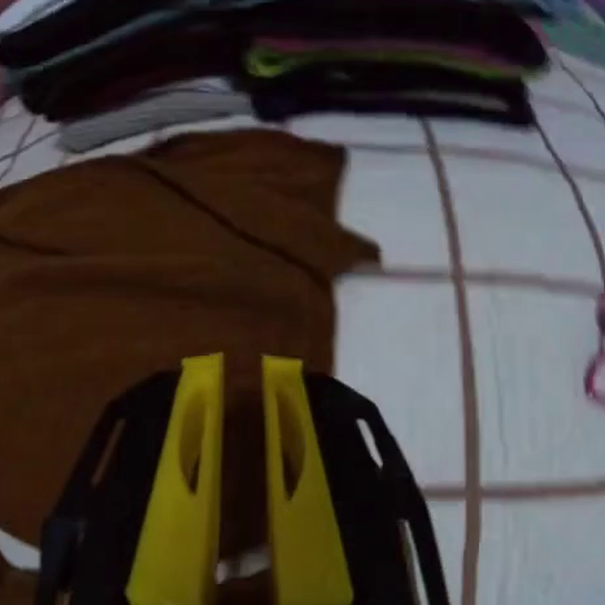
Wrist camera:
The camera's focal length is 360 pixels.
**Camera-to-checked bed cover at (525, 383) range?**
approx. 31.1 cm

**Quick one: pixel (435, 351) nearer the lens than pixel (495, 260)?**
yep

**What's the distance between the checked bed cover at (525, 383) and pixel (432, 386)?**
approx. 9.5 cm

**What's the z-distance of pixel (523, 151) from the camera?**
approx. 49.3 cm

